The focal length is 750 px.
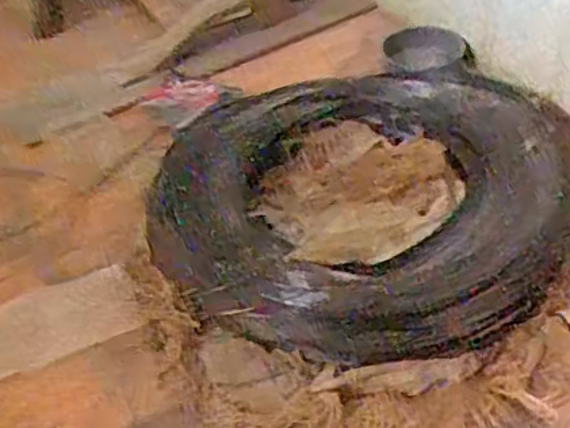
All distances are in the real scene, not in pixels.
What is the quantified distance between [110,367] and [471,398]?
27.5 cm

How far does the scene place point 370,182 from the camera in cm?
66.0

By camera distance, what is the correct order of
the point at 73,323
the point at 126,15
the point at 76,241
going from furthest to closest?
the point at 126,15 → the point at 76,241 → the point at 73,323

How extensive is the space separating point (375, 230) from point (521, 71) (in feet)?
1.103

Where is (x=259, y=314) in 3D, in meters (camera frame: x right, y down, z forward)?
(-0.019, 0.075, 0.563)

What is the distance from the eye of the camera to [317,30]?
0.943 metres

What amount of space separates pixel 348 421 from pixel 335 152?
10.69 inches

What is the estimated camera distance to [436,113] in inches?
28.53

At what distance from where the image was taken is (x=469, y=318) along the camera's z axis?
0.559m

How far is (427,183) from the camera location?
653 millimetres

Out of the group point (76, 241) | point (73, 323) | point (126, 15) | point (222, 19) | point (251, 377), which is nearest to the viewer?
point (251, 377)

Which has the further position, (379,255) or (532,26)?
(532,26)

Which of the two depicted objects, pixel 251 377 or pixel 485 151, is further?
pixel 485 151

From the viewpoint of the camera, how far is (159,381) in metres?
0.578

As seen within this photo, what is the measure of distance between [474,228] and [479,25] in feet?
0.953

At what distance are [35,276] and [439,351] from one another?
36.0cm

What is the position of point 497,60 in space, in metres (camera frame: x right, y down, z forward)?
(0.237, -0.171, 0.834)

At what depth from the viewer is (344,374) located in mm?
545

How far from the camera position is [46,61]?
94.1 centimetres

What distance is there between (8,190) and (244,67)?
0.327 m

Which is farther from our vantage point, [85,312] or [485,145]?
[485,145]

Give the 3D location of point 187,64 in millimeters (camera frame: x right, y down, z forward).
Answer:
(-114, -176, 890)

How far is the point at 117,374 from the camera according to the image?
586 millimetres
